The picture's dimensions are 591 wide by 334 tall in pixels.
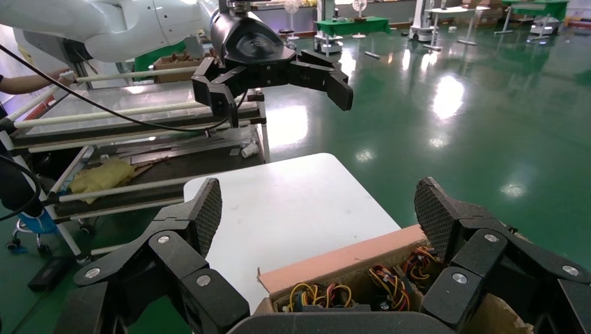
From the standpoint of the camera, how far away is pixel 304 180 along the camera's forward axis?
106.2cm

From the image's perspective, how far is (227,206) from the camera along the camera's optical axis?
960mm

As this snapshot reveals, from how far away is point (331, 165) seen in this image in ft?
3.724

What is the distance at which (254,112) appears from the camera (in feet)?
4.653

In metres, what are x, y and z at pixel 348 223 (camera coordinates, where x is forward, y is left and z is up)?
(0.882, -0.147, -0.153)

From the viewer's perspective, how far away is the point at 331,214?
914 mm

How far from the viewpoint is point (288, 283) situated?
0.400m

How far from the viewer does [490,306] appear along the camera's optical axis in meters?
0.406

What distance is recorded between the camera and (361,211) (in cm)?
92.1

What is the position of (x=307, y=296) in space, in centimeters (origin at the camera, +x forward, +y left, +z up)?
(37.6, -1.3, -15.7)

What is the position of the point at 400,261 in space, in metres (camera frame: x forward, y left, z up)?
(0.454, -0.154, -0.136)

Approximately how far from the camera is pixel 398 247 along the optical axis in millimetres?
442
